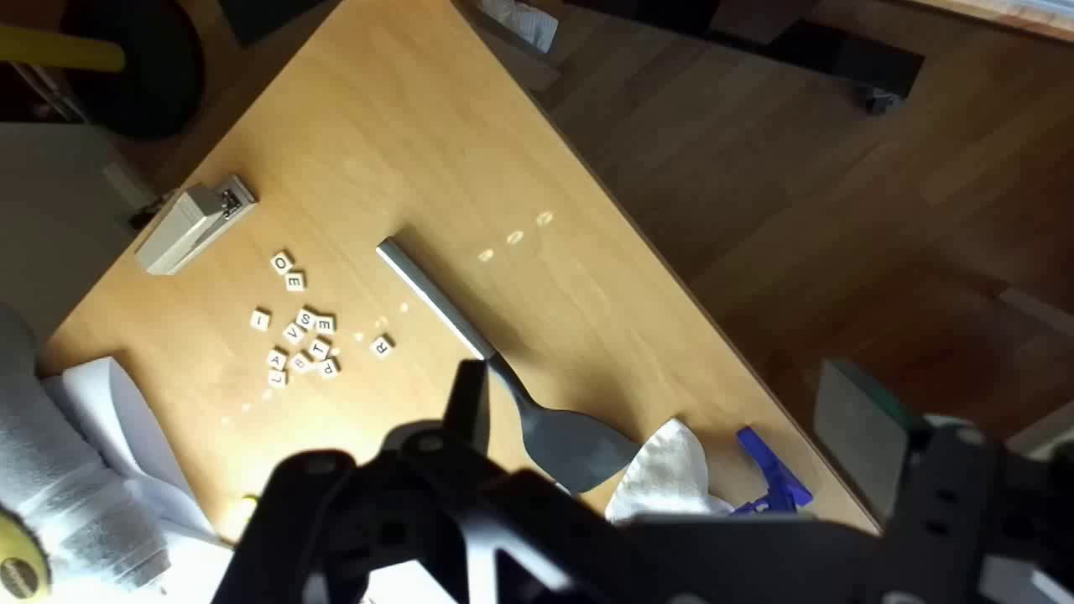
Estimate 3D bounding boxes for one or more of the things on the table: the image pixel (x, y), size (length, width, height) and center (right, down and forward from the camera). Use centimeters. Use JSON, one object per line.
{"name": "stapler", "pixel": [200, 214], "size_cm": [12.4, 4.7, 5.4], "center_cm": [-34.9, -7.8, 63.3]}

